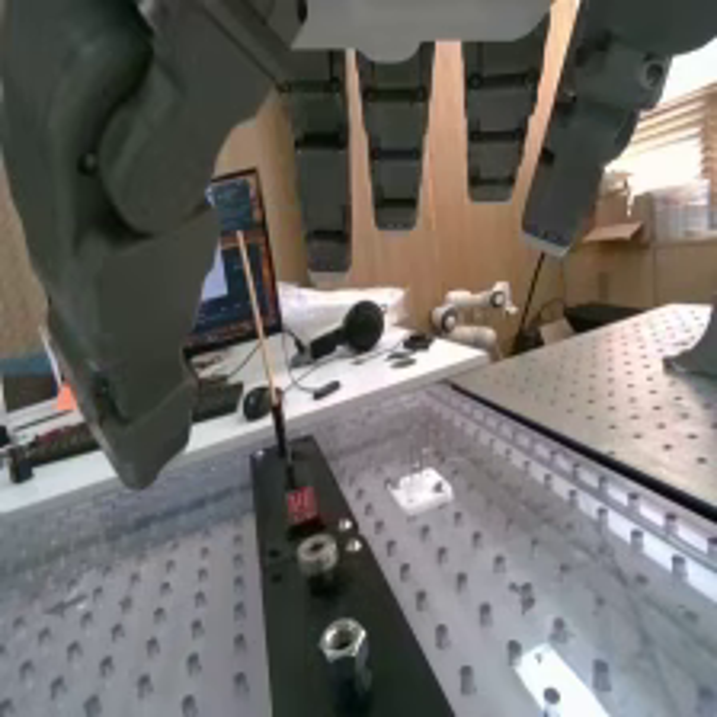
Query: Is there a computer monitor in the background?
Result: Yes, a monitor stands on the desk on the left side.
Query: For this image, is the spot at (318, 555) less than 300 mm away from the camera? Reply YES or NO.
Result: YES
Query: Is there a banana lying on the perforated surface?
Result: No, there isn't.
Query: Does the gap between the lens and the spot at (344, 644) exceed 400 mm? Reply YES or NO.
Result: NO
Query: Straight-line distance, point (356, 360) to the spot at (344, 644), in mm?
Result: 913
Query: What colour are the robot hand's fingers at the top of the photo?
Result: Dark grey
